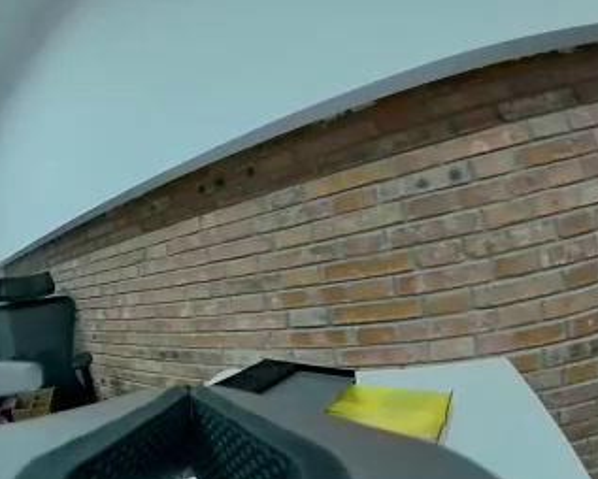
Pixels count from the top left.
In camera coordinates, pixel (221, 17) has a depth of 723 millimeters.
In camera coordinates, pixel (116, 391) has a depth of 1061 millimeters.
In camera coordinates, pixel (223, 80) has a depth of 726 millimeters.
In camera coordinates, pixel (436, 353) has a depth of 705 millimeters.
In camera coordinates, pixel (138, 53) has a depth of 828 millimeters.
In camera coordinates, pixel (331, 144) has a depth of 788 millimeters.
